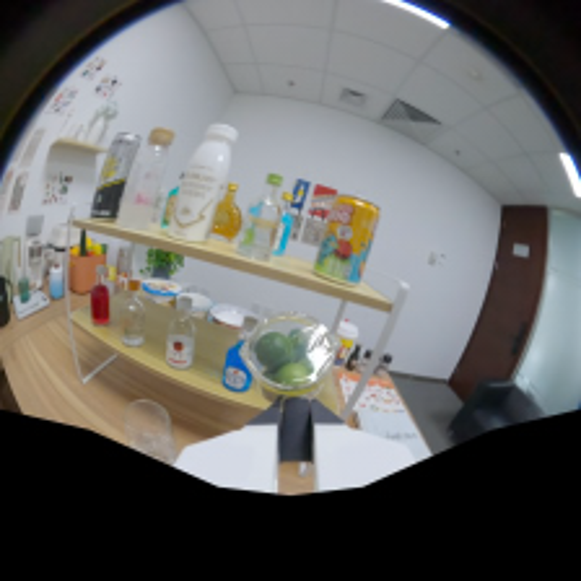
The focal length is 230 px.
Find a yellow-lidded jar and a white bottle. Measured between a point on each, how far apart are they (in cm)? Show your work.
Yellow-lidded jar: pixel (343, 239), depth ~ 21.9 cm
White bottle: pixel (203, 180), depth ~ 21.1 cm
Offset in the image plane ~ 16.3 cm
Depth offset = 21.9 - 21.1 = 0.8 cm
Straight-line distance = sqrt(offset in the image plane**2 + depth offset**2) = sqrt(16.3**2 + 0.8**2) = 16.3 cm
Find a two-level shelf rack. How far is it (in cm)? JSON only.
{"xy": [239, 265], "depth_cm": 21.4}
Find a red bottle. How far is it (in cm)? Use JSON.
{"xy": [99, 302], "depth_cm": 26.0}
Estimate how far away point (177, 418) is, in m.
0.340
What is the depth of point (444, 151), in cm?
160.3
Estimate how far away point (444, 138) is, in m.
1.377
